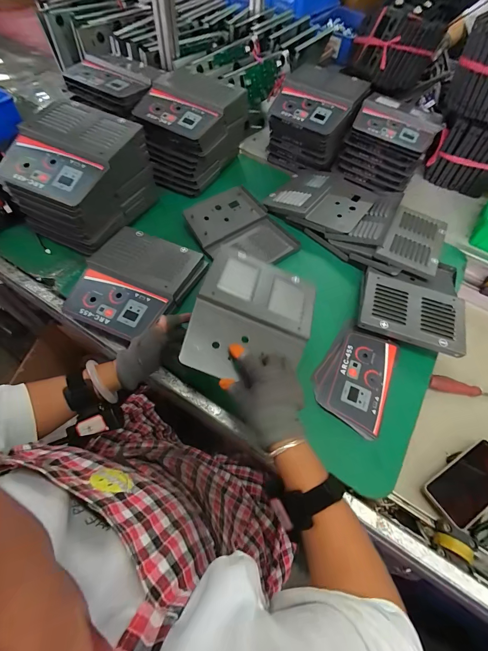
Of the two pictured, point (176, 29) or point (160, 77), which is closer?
point (160, 77)

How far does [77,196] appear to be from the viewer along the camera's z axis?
1.692ft

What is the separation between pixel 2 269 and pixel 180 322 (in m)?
0.40

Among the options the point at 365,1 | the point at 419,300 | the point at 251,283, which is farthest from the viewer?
the point at 365,1

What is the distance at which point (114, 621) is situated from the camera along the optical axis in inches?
6.66

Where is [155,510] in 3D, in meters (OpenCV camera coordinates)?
(-0.076, 0.160, 0.258)

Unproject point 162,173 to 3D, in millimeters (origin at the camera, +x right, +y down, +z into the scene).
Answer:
(-189, -353, 694)

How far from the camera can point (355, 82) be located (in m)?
0.74

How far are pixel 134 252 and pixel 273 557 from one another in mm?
564

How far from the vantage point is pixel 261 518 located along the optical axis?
1.531 ft

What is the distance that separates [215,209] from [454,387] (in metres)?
0.62

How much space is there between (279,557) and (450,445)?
363 mm

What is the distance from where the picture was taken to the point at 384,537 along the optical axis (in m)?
0.41

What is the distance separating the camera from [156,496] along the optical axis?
27.6cm

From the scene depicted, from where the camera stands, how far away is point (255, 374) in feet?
1.23

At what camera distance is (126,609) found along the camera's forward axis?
176mm

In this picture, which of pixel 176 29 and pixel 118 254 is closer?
pixel 118 254

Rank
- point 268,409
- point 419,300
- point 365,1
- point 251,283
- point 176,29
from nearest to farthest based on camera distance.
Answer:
1. point 268,409
2. point 251,283
3. point 419,300
4. point 176,29
5. point 365,1

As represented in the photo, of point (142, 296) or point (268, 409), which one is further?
point (142, 296)

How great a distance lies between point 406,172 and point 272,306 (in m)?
0.50

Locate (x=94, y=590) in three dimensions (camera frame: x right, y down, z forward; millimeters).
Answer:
(-90, 159, 179)

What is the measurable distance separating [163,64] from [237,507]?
1.03 m

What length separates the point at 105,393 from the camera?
1.385 feet
